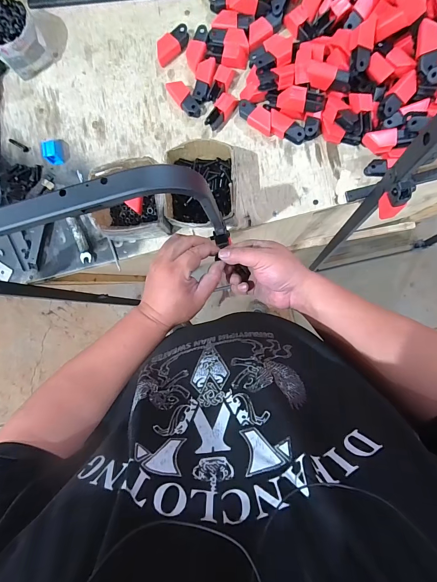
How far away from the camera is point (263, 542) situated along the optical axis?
17.0 centimetres

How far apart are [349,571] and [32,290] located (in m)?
0.80

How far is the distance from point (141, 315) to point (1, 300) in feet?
4.90

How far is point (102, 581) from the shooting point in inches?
5.82

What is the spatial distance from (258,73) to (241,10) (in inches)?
5.61

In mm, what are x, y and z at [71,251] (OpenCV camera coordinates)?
(-343, -91, 697)

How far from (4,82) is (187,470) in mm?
927

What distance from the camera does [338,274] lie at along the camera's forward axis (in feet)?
4.76

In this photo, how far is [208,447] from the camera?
238 mm

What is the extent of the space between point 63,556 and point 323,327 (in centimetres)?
33.9

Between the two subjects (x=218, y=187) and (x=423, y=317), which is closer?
(x=218, y=187)

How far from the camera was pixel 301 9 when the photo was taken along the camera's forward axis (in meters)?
0.61

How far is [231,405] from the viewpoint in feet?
0.87

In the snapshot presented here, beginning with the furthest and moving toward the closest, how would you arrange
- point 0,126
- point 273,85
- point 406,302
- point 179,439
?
point 406,302
point 0,126
point 273,85
point 179,439

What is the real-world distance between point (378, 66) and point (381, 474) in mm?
681

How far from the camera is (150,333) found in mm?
397

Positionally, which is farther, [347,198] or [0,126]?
[0,126]

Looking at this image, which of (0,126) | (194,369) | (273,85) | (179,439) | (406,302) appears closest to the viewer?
(179,439)

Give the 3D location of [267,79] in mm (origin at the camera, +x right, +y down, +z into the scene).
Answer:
(100, -432, 612)

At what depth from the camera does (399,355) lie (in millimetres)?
328

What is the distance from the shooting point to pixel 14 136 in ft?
2.31

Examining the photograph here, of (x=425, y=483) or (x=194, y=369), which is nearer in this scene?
(x=425, y=483)

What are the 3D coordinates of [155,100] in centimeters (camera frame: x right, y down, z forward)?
(-14.1, -42.5, 66.8)
